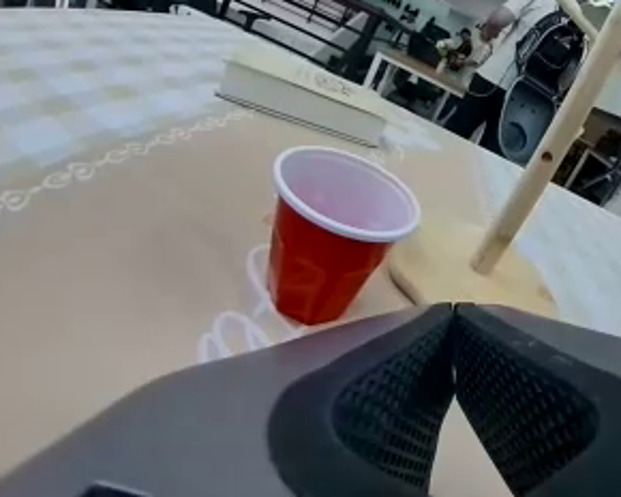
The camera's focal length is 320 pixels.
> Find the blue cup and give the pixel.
I can't find the blue cup in this picture.
> Tell me the distance between the camera and pixel column 403, row 63. (in millimetres)
Somewhere near 2160 mm.
> For the log: distance between pixel column 198, row 65 and pixel column 589, row 238? (in millimetres)
Approximately 683 mm.
> How far off is the red cup from whoever took this picture? (in millimetres)
Its depth is about 145 mm.
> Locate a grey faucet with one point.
There isn't a grey faucet in this view.
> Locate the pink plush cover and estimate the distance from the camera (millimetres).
I can't see the pink plush cover here.
